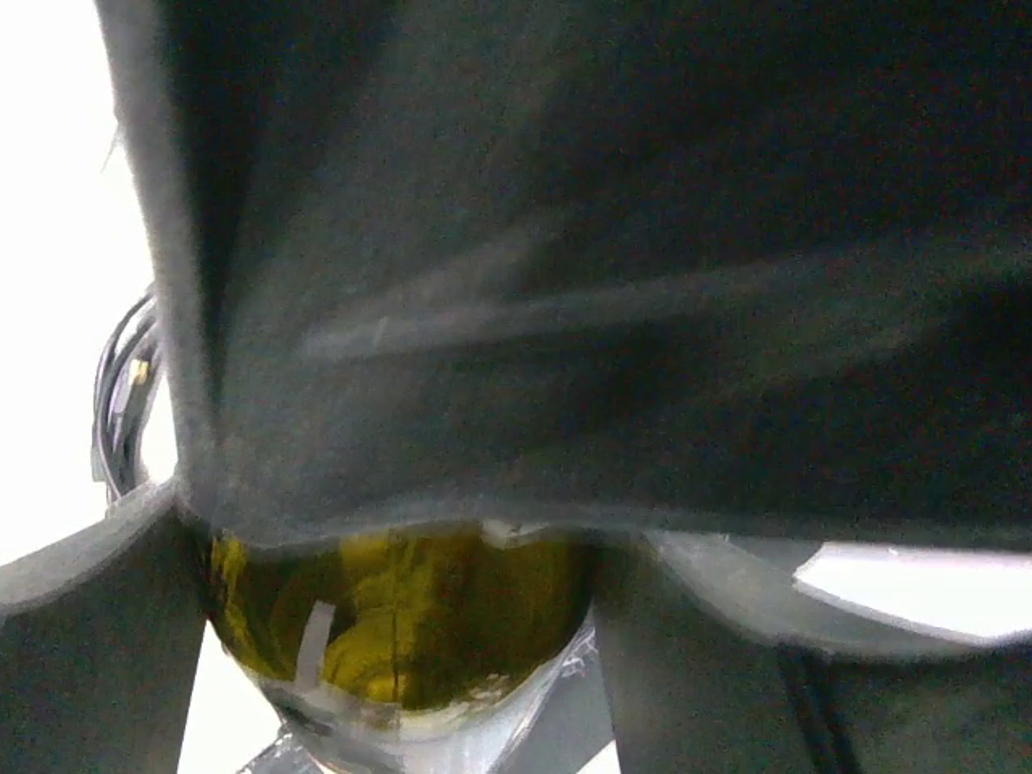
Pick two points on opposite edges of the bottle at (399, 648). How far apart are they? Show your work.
Physical size ≈ 5.7 cm
Edge pixels: (226, 648), (565, 648)
Apparent size = 565 − 226 = 339 px
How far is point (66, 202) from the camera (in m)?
0.318
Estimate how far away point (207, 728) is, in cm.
34.0
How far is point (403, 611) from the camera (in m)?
0.106
